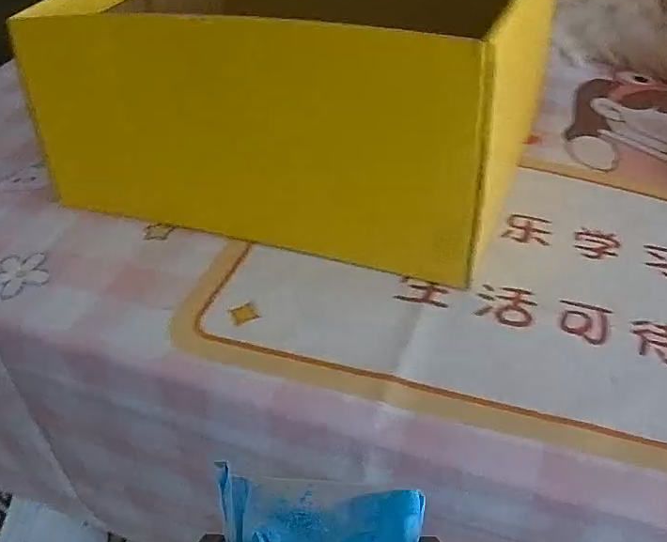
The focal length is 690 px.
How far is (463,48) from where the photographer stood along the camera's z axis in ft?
0.798

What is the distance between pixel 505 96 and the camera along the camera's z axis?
291mm

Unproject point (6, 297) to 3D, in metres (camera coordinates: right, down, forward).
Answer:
(-0.161, 0.009, 0.322)

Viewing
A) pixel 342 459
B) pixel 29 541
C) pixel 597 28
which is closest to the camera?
pixel 342 459

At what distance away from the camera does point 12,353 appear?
31.8cm

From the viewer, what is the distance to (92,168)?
353 mm

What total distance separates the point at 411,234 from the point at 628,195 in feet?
0.519

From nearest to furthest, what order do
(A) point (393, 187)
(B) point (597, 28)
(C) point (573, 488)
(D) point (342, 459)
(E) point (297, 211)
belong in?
(C) point (573, 488), (D) point (342, 459), (A) point (393, 187), (E) point (297, 211), (B) point (597, 28)

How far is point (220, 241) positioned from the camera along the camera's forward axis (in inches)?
13.66

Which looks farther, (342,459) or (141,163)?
(141,163)

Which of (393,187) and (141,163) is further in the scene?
(141,163)

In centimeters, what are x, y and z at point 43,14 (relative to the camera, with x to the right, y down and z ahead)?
(-14.6, -13.8, 32.6)

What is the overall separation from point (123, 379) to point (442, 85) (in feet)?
0.581

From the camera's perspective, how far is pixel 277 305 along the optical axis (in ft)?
1.008

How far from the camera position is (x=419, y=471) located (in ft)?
0.812

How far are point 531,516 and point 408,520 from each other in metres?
0.138

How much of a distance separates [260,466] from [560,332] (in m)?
0.140

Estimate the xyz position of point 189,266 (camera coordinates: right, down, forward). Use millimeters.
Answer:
(-69, -3, 332)

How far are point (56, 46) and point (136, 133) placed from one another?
2.38 inches

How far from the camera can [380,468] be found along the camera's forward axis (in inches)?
10.04

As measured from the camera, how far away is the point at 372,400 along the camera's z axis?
264 mm

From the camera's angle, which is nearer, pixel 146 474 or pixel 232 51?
pixel 232 51

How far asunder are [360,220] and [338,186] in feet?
0.060
